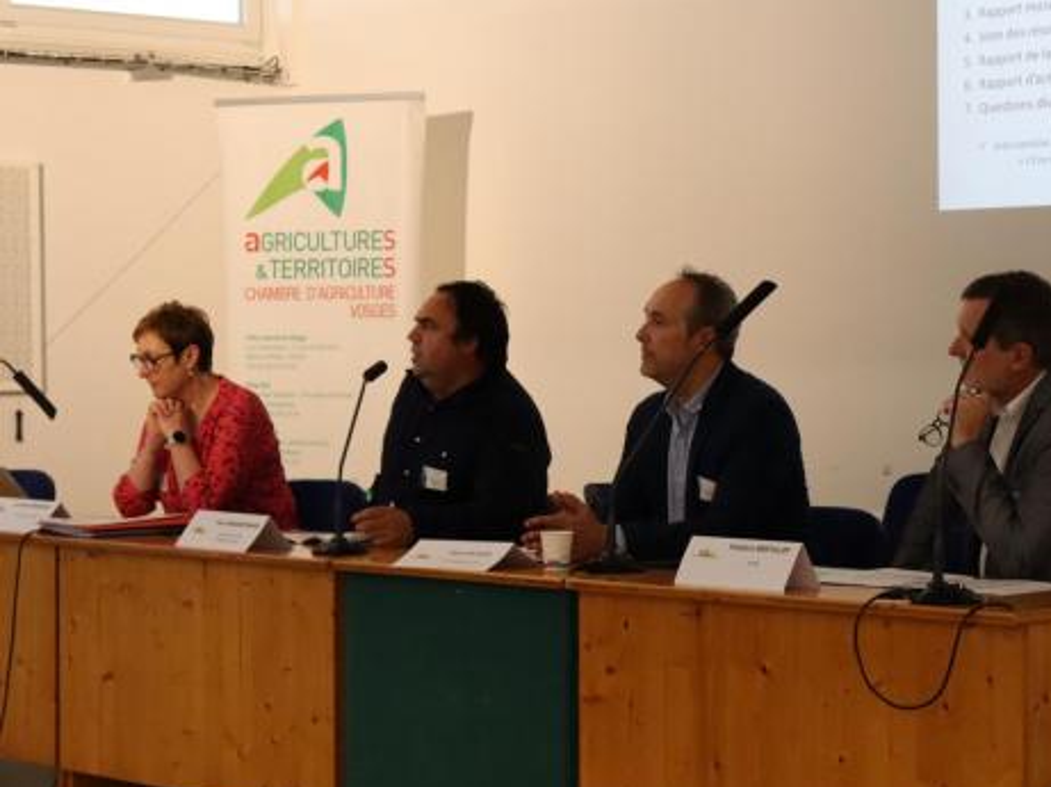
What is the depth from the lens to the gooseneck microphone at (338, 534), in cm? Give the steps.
Opposite edges: (383, 360), (336, 555)
Real size parallel to the image plane ~ 38.8 cm
Size in pixels = sqrt((383 - 336)**2 + (555 - 360)**2) = 201 px
Focal length ~ 2040 px
Depth = focal length * real size / size in pixels = 2040 * 38.8 / 201 = 393.8 cm
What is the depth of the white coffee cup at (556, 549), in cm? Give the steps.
Opposite edges: (556, 529), (556, 568)
Real size parallel to the image plane ~ 6.8 cm
Size in pixels = 568 - 529 = 39 px
Depth = focal length * real size / size in pixels = 2040 * 6.8 / 39 = 355.7 cm
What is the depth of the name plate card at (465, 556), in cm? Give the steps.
Opposite edges: (398, 557), (537, 560)
Real size parallel to the image plane ~ 24.6 cm
Size in pixels = sqrt((537 - 398)**2 + (560 - 557)**2) = 139 px
Depth = focal length * real size / size in pixels = 2040 * 24.6 / 139 = 361.0 cm
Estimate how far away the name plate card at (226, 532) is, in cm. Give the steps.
Opposite edges: (177, 538), (290, 546)
Real size parallel to the image plane ~ 22.5 cm
Size in pixels = sqrt((290 - 177)**2 + (546 - 538)**2) = 113 px
Depth = focal length * real size / size in pixels = 2040 * 22.5 / 113 = 406.2 cm
